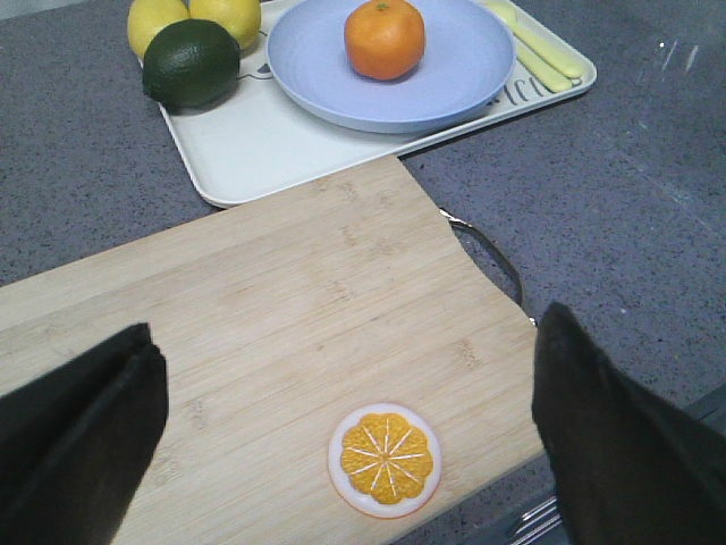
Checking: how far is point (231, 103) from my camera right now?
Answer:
~50.0 centimetres
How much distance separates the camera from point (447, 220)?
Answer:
~39.5 centimetres
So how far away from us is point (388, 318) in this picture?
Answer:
~34.3 centimetres
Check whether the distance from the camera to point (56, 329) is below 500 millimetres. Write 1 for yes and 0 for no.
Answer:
1
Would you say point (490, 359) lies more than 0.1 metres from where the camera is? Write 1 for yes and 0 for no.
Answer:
1
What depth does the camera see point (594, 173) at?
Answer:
~44.8 centimetres
